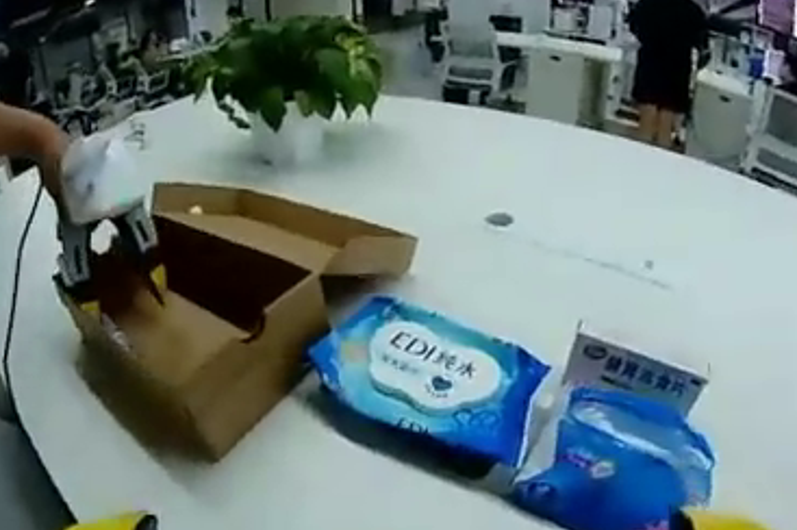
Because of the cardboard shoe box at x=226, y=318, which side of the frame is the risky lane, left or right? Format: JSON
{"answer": "left"}

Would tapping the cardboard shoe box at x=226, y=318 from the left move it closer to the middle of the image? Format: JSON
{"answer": "yes"}

